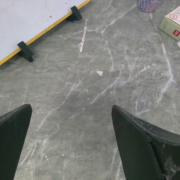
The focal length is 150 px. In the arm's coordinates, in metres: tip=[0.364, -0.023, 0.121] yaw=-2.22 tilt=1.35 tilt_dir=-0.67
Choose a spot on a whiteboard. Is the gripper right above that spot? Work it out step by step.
Whiteboard: pixel (2, 26)
Where the gripper would land: (75, 132)
Gap right in the picture ≈ -0.136 m
Gap up in the picture ≈ 0.176 m
Picture right, in the arm's axes = (cos(yaw), sin(yaw)) = (cos(-2.22), sin(-2.22)) = (-0.605, -0.797)
Picture up, in the arm's axes = (-sin(yaw), cos(yaw)) = (0.797, -0.605)
Move = gap right * picture right + gap up * picture up = -0.136 * (-0.605, -0.797) + 0.176 * (0.797, -0.605) = (0.223, 0.002) m
New position = tip + move = (0.364, -0.023) + (0.223, 0.002) = (0.587, -0.021) m
Distance to move = sqrt(0.223^2 + 0.002^2) = 0.223 m
Lined up (within 0.02 m)? 0.223 >= 0.02, so no
